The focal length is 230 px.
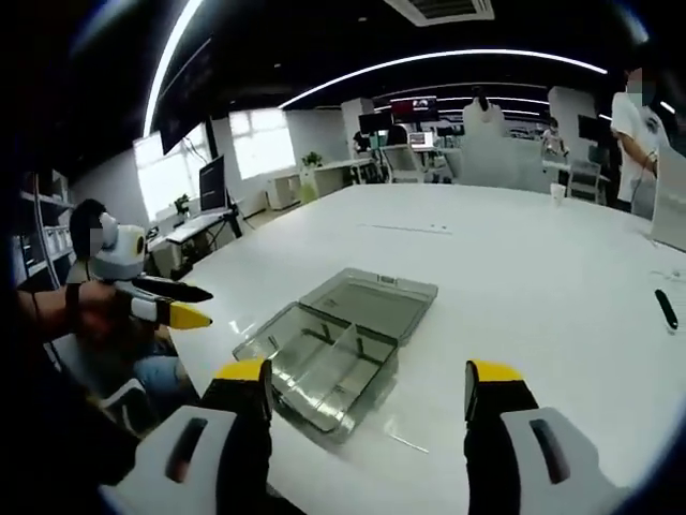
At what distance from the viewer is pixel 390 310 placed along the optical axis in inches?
11.81

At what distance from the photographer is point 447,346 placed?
24.7cm

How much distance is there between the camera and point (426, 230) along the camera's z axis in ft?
1.86

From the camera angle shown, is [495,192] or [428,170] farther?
[428,170]

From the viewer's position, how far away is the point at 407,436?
160 mm

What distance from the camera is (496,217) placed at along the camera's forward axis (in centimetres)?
57.5

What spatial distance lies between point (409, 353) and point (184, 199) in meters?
3.25

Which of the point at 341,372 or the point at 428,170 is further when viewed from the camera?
the point at 428,170

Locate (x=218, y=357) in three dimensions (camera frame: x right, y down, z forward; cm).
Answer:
(-22.2, 14.9, 27.6)

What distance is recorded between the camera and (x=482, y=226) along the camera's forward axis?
0.53m

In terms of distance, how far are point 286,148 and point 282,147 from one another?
0.12 metres

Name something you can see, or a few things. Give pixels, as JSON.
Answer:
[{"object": "clear smoky plastic hinged box", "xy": [327, 343]}, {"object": "black pen", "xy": [666, 309]}, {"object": "thin clear divider plate", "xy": [348, 341]}]

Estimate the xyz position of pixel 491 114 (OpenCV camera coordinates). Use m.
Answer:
(1.290, -1.467, 1.618)

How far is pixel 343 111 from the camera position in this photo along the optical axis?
546.4 centimetres

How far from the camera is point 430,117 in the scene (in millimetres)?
2448

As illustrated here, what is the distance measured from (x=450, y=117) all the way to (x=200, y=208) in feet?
19.18

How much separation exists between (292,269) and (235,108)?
550.3 centimetres

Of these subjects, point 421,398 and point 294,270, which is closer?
point 421,398
